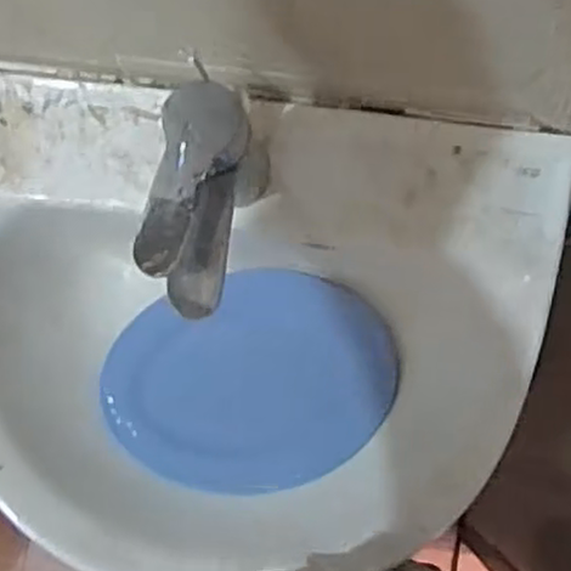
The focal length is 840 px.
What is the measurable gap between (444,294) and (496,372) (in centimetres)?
7.1

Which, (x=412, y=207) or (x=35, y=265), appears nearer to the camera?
(x=412, y=207)

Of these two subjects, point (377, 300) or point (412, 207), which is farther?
point (377, 300)

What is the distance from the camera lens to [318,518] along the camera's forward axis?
2.177ft

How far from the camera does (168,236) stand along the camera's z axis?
1.626 ft

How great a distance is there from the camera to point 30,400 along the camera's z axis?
707 millimetres

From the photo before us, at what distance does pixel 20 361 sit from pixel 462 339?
0.36 meters

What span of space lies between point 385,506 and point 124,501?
8.23 inches

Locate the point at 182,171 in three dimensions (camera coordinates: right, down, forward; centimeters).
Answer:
(-6.0, -6.6, 49.5)

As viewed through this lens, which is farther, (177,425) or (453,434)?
(177,425)

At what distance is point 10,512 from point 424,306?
357 millimetres

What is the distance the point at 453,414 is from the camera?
25.34 inches

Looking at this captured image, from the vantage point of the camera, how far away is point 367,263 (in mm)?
696

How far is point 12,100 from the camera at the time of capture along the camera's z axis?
665 millimetres

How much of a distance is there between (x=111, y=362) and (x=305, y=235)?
0.723 ft

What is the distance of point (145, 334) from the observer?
29.72 inches

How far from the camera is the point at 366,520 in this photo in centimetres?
65.4

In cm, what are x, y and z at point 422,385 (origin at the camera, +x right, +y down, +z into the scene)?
(10.7, 8.0, 66.7)

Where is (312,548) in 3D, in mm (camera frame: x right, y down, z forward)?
(21, 205, 648)

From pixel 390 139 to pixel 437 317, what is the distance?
0.461 ft

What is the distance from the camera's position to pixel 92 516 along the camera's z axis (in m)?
0.65
